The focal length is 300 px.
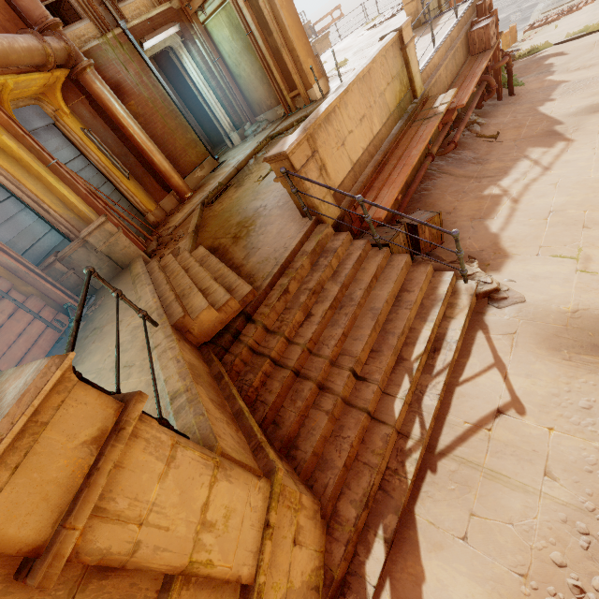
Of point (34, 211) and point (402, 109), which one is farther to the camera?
point (402, 109)

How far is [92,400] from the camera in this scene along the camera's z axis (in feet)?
4.68

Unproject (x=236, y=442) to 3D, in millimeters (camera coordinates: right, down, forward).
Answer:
(-534, 1205, 2529)

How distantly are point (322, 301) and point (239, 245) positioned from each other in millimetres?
2446

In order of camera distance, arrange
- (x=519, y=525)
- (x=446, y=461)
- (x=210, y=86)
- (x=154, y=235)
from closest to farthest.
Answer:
(x=519, y=525)
(x=446, y=461)
(x=154, y=235)
(x=210, y=86)

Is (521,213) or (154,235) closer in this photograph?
(521,213)

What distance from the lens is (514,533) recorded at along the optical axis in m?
2.65

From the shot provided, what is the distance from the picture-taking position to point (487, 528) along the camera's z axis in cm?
275

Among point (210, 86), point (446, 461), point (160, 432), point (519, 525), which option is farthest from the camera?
point (210, 86)

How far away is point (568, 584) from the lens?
2.33 metres

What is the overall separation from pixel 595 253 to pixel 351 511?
501cm

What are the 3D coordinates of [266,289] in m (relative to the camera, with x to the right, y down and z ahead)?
(-0.50, -0.15, 4.48)

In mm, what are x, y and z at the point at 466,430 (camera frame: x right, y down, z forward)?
(1871, 1472, 3354)

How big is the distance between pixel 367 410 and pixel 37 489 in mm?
3058

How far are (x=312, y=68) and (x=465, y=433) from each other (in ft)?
35.8

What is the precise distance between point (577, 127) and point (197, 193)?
1091cm

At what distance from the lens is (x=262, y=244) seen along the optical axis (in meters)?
5.45

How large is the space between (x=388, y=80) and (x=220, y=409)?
7.26 metres

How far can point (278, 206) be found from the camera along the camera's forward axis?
6.29 m

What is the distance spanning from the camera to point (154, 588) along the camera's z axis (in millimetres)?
1582

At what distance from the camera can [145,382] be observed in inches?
121

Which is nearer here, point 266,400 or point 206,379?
point 206,379

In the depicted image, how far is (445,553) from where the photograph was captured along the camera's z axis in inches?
109
